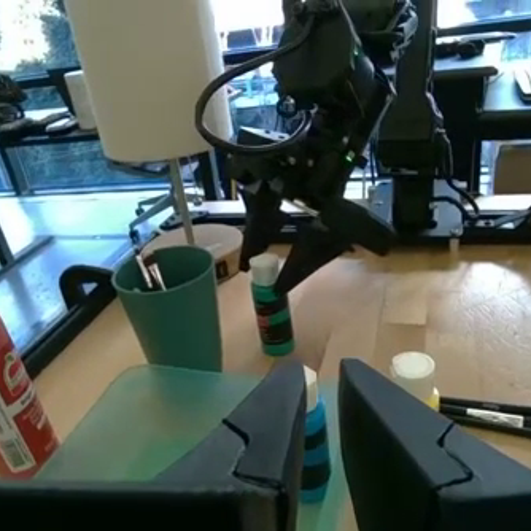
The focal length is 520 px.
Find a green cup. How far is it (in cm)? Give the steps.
Pixel: (172, 315)
Edges: (127, 315), (216, 307)
Apparent size = sqrt((216 - 127)**2 + (315 - 307)**2) = 89 px
True size ~ 7.2 cm
Depth = focal length * true size / apparent size = 520 * 7.2 / 89 = 42.1 cm
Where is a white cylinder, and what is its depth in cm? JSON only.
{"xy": [147, 40], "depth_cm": 51.6}
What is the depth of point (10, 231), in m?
3.453
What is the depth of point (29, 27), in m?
3.317
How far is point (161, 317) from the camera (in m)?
0.407
